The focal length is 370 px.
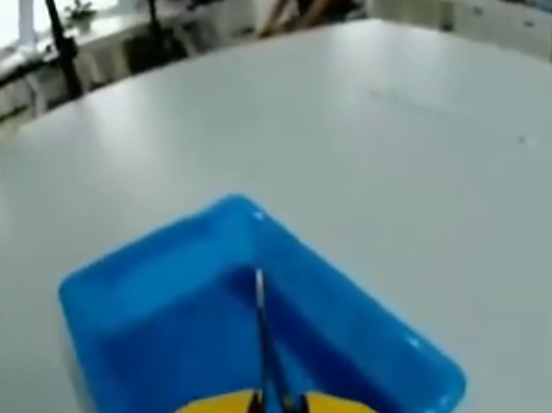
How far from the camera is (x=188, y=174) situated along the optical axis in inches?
13.93

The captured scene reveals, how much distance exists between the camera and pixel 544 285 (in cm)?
20.0

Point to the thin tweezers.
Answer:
(261,340)

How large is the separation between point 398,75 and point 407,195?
346 millimetres

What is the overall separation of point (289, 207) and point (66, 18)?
9.401ft

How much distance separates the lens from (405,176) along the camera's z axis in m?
0.317

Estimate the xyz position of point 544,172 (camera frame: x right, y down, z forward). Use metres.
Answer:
(0.276, -0.036, 0.305)

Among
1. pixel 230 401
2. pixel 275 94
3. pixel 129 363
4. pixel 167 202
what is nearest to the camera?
pixel 230 401

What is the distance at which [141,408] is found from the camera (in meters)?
0.164

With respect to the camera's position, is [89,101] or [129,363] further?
[89,101]

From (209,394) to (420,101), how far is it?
0.443 m

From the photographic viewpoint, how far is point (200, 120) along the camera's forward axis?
0.462 metres

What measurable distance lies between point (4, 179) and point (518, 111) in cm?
72.3

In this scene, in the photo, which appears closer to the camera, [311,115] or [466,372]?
[466,372]

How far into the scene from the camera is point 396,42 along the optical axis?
2.527 ft

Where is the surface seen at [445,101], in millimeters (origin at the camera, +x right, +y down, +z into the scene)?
(233, -146, 456)

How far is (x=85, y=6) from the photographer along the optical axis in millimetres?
2275

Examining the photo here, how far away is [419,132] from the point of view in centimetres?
38.5
